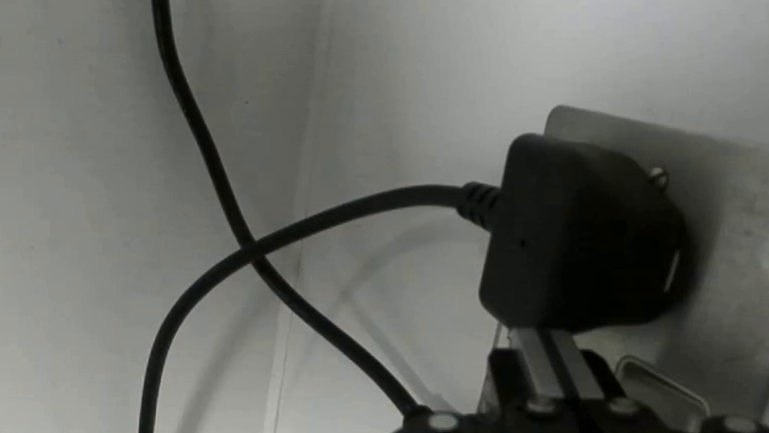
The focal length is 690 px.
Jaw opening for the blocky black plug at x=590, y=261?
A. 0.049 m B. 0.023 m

A. 0.049 m

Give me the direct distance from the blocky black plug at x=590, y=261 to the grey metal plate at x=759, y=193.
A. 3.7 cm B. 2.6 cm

A. 3.7 cm

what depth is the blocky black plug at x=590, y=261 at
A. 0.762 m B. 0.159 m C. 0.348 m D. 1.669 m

B. 0.159 m

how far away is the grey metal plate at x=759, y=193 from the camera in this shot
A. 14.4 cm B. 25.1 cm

A. 14.4 cm

